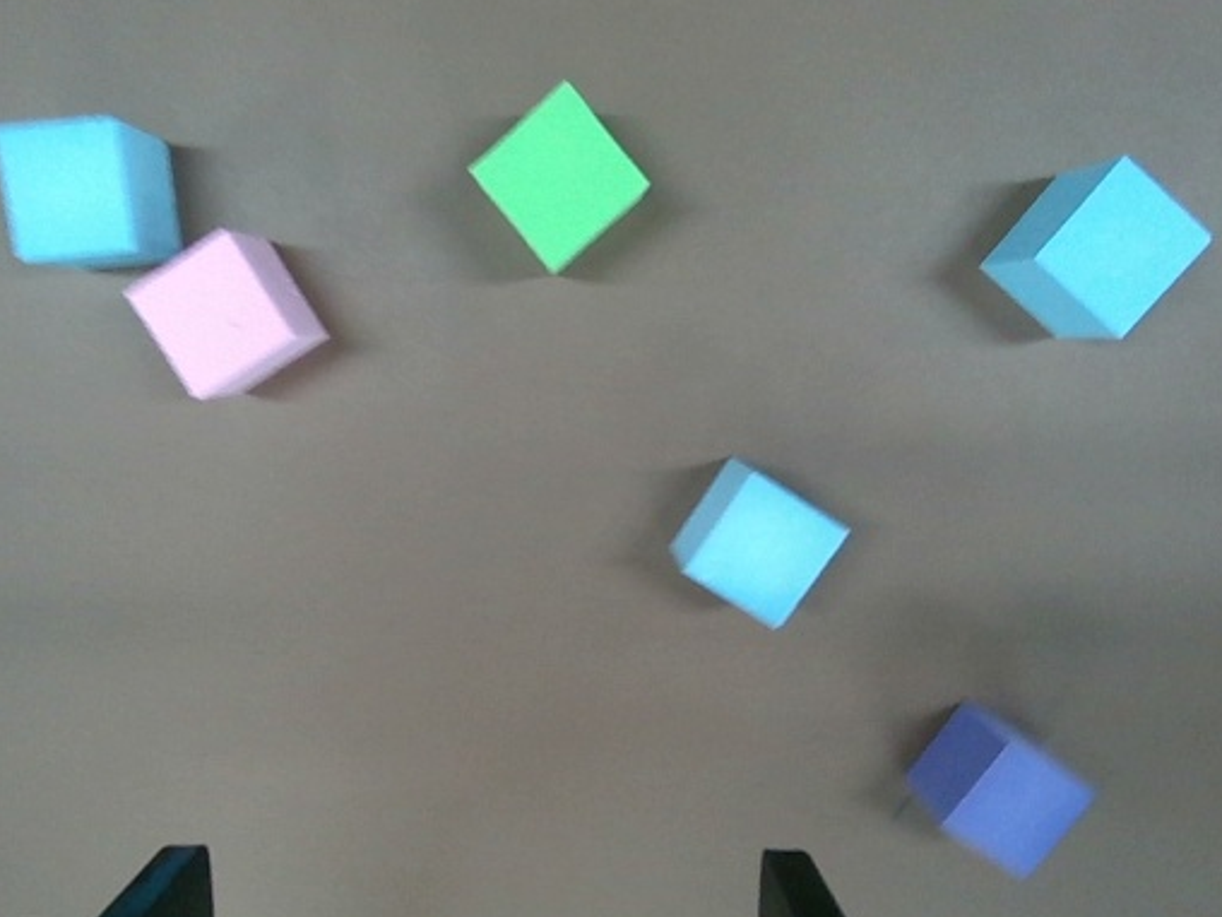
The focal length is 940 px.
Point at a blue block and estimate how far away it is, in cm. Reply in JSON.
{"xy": [1105, 239], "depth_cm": 43.6}
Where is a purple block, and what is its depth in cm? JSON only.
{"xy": [999, 793], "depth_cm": 49.9}
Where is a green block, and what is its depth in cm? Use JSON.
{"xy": [561, 176], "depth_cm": 43.4}
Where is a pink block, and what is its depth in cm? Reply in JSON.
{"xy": [224, 309], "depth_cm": 45.3}
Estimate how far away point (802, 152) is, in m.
0.49
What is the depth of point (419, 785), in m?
0.58
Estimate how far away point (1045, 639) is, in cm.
54.7
